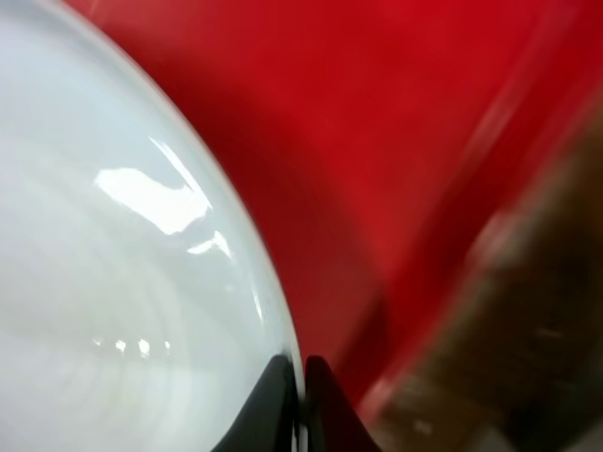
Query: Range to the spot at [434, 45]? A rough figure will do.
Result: 119 millimeters.
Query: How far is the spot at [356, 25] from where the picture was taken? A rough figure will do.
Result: 116 millimeters.
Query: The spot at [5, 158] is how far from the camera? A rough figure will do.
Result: 95 millimeters.
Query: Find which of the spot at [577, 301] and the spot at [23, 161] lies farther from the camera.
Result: The spot at [577, 301].
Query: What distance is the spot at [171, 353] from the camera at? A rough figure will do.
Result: 108 millimeters.
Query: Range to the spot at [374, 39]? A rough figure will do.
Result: 117 millimeters.
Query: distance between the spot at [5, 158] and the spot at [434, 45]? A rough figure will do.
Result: 118 millimeters.
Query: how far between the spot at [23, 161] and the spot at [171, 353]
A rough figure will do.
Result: 60 millimeters.
